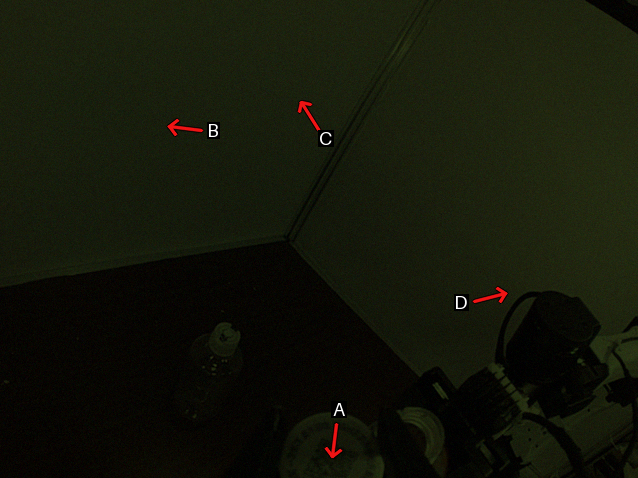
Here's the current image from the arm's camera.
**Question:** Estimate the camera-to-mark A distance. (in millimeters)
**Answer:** 83

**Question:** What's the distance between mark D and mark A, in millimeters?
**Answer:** 710

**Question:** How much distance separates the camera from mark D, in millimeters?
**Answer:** 671

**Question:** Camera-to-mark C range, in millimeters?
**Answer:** 674

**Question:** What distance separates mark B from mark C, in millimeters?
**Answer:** 297

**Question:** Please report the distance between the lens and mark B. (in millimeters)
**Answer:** 494

